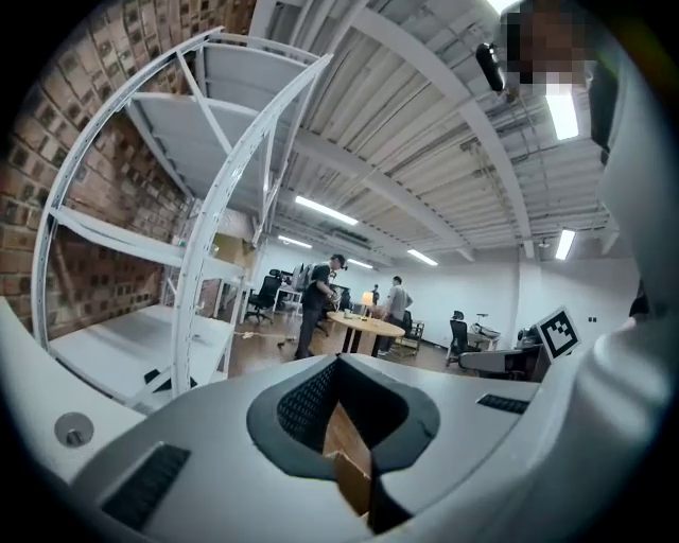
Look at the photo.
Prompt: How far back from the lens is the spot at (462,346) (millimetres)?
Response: 2531 mm

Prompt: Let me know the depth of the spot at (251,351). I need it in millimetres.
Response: 1778 mm

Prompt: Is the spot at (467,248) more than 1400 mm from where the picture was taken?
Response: Yep

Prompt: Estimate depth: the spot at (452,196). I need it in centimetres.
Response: 224.3 cm

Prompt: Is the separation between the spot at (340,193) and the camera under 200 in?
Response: Yep

